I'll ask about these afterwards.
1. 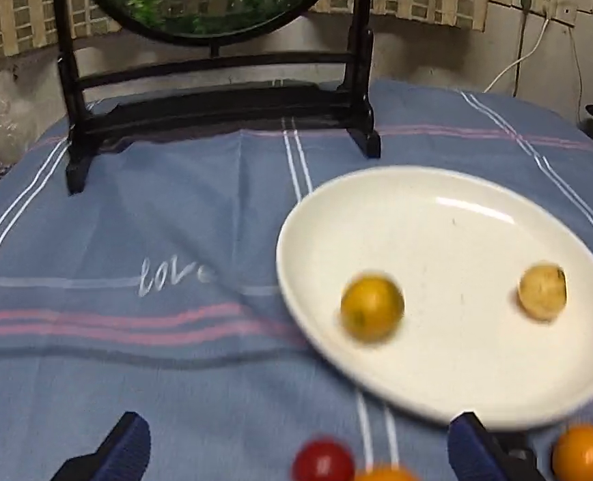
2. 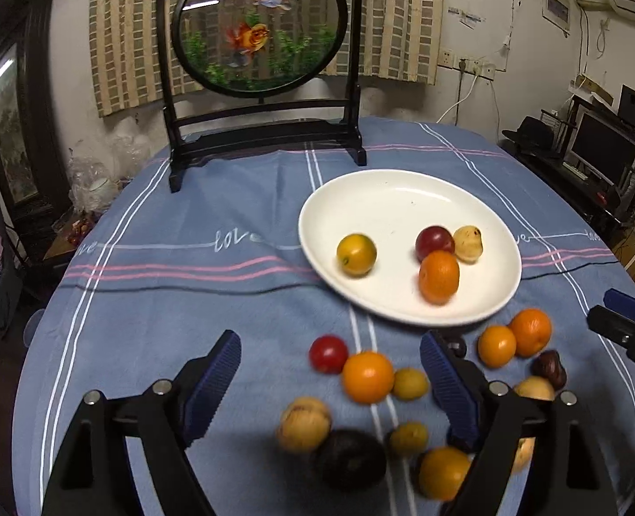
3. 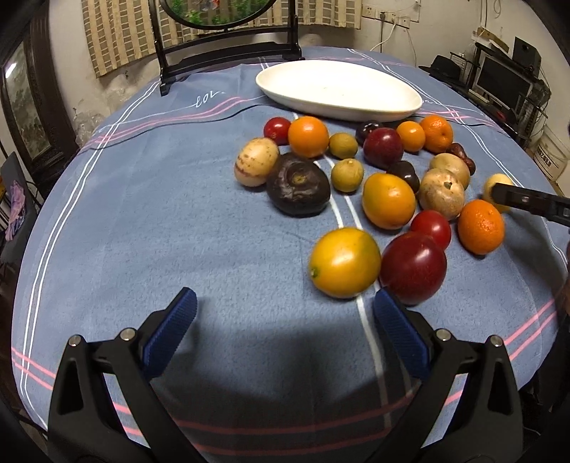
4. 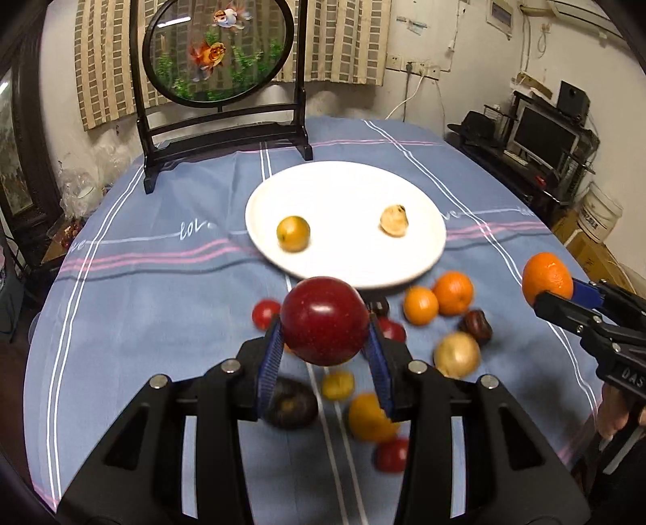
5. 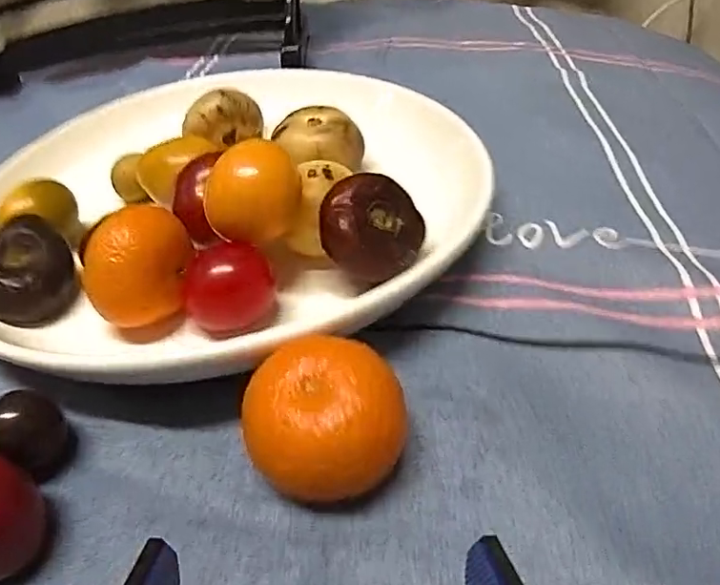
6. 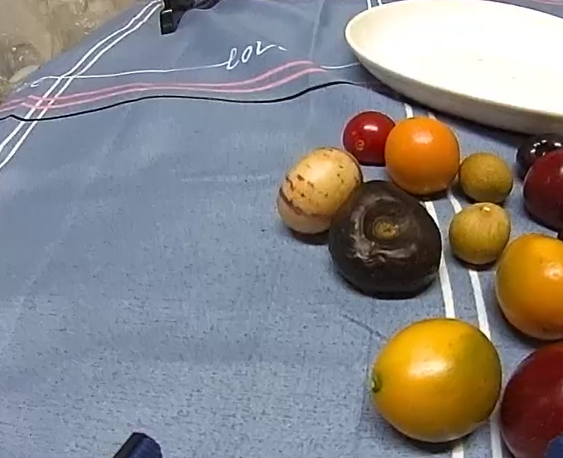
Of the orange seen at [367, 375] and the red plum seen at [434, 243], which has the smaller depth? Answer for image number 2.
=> It's the orange.
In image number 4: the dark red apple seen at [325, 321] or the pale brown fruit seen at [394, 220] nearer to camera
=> Should be the dark red apple.
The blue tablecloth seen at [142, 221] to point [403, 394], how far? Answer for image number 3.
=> The distance is about 222 mm.
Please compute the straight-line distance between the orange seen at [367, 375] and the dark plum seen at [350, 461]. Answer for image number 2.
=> It's about 60 mm.
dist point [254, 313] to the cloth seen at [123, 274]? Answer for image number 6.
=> Around 71 mm, point to point.
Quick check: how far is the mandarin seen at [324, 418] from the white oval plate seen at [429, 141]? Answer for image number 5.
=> Around 186 mm, point to point.
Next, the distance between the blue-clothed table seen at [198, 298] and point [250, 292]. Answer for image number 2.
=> Best guess: 54 mm.
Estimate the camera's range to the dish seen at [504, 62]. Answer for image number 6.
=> It's about 348 mm away.
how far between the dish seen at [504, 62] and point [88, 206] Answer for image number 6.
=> Estimated: 334 mm.
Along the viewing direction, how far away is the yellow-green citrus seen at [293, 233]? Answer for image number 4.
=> I'd say 265 mm.
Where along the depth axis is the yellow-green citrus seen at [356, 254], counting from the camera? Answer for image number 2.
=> Somewhere near 243 mm.
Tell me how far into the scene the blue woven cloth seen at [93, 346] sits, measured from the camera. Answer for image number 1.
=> It's about 241 mm away.
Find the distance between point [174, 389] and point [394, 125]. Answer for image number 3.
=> I get 337 mm.
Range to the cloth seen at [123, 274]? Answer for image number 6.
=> 211 mm, roughly.
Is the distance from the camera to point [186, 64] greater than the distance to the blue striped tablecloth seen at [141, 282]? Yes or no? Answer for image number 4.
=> yes
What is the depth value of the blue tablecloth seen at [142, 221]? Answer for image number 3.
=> Depth: 160 mm.
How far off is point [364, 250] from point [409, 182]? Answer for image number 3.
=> My estimate is 87 mm.
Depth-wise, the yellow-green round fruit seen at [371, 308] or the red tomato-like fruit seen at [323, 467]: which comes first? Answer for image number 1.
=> The red tomato-like fruit is closest.
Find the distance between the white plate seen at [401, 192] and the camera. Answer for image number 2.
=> 365 mm, roughly.
